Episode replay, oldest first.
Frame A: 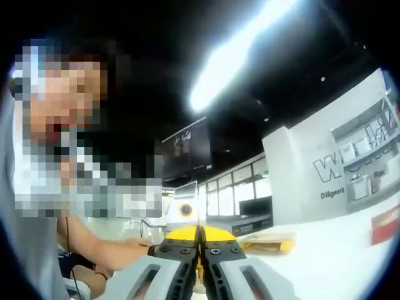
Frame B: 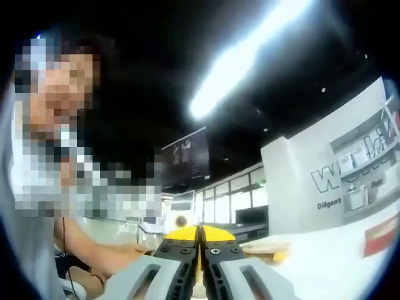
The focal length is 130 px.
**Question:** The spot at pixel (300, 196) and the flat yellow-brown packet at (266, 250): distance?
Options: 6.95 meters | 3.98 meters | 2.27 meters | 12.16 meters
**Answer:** 2.27 meters

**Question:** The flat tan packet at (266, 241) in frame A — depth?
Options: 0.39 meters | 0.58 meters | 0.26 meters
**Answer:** 0.39 meters

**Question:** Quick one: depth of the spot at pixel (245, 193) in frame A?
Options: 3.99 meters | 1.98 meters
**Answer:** 3.99 meters

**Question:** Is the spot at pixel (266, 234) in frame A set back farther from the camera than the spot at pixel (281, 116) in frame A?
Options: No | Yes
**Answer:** No

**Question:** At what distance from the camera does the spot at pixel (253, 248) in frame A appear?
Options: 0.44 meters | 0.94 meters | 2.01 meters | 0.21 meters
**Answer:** 0.44 meters

